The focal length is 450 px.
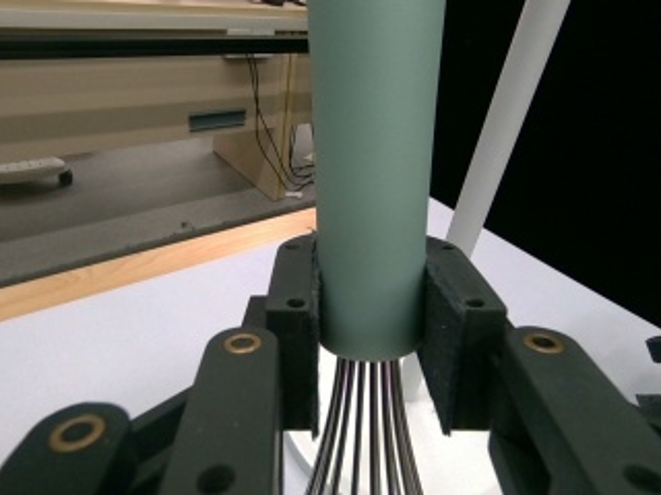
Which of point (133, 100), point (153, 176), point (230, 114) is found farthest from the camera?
point (153, 176)

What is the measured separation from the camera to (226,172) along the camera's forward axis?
2.02 m

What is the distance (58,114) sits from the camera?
122.4 cm

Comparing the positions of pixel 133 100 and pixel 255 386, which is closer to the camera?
pixel 255 386

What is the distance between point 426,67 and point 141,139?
1494mm

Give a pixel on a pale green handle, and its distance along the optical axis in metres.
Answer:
[374,176], 0.082 metres

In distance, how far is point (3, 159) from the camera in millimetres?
1200

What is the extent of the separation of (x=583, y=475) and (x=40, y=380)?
40.4cm

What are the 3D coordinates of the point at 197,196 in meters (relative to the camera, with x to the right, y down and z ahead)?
(-0.540, -0.205, 1.802)

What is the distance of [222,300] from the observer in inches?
17.98

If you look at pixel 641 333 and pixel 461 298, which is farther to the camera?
pixel 641 333

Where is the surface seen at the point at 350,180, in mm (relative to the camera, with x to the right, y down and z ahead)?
(4, -12, 83)

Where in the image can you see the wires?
(372, 434)

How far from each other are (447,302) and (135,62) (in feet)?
4.70

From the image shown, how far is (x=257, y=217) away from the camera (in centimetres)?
174.7

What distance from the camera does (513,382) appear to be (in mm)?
69

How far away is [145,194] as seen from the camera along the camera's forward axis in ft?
5.77

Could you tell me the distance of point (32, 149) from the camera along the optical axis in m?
1.23

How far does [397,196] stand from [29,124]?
1.42m
